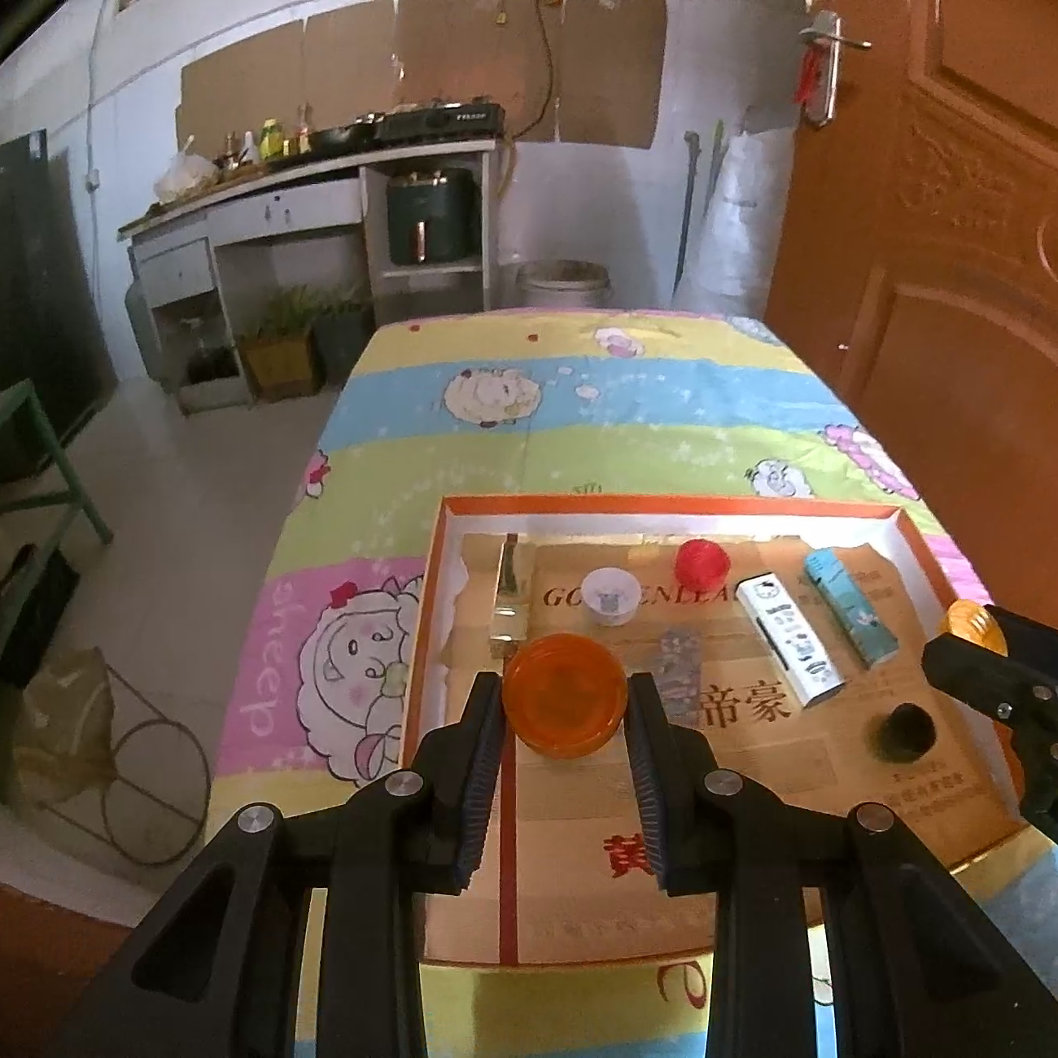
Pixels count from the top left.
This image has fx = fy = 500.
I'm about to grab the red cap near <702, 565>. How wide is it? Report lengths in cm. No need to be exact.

3cm

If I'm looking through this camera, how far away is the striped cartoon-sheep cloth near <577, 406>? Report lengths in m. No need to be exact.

0.40m

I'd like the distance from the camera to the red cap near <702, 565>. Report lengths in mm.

270mm

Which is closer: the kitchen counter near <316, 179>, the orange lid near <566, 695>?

The orange lid

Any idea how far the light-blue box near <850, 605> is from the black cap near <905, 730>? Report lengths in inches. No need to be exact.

3in

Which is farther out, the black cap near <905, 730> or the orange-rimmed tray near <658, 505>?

The orange-rimmed tray

